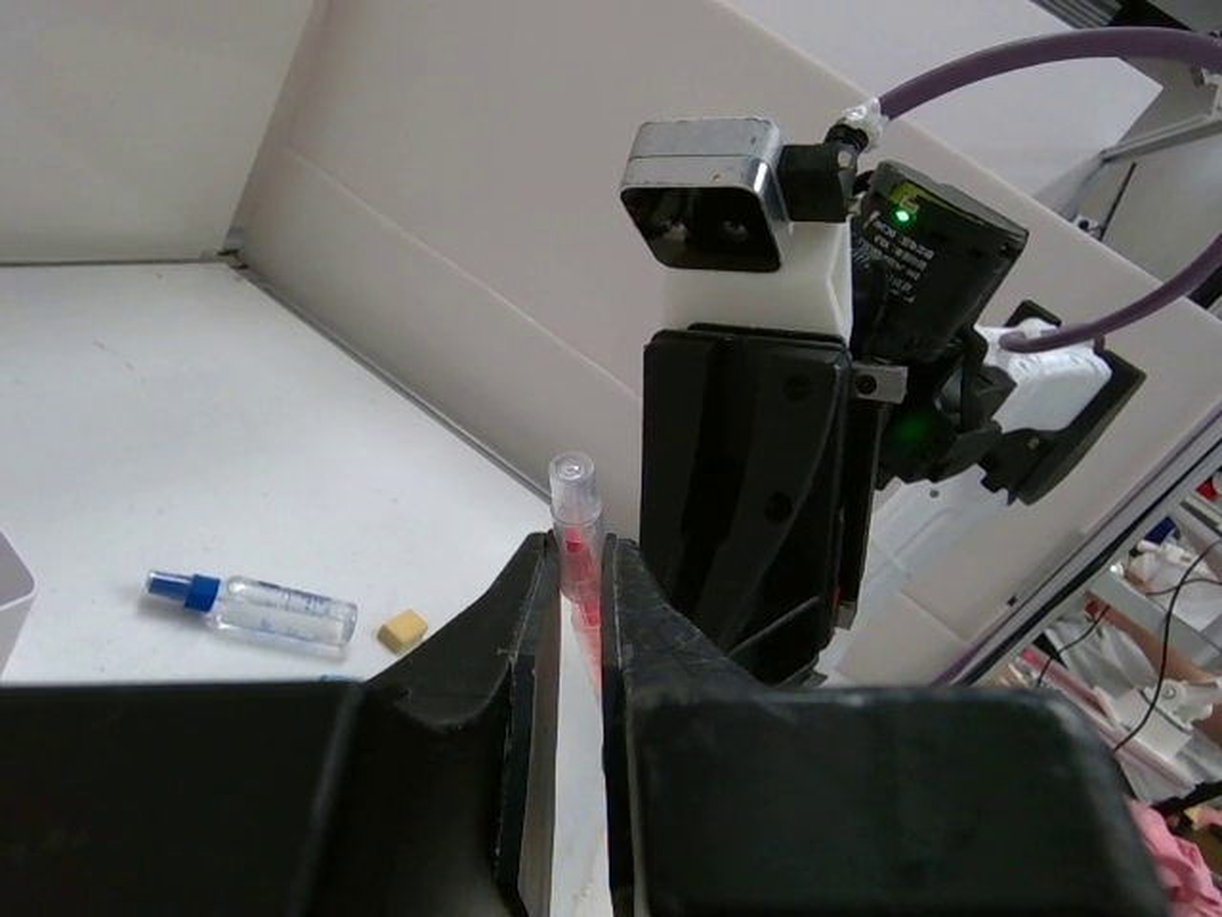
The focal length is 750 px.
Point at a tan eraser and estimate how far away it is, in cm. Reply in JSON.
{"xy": [400, 629], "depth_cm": 55.6}
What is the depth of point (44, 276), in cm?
67.9
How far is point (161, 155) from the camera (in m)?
0.749
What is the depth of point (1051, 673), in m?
1.263
